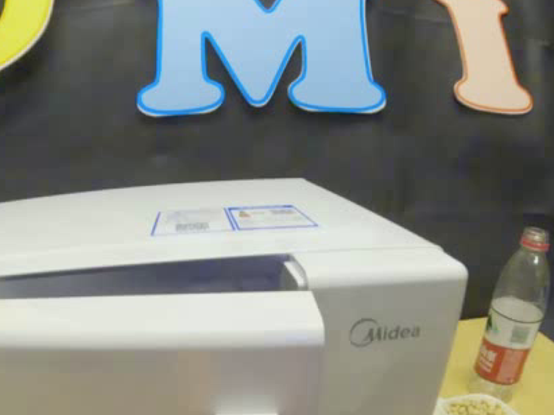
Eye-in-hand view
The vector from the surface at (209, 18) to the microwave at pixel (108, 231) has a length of 478 millimeters.
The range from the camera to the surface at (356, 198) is 634 millimeters.
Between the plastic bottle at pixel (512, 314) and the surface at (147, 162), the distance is 496 millimeters.
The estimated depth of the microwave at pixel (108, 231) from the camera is 219 millimeters.
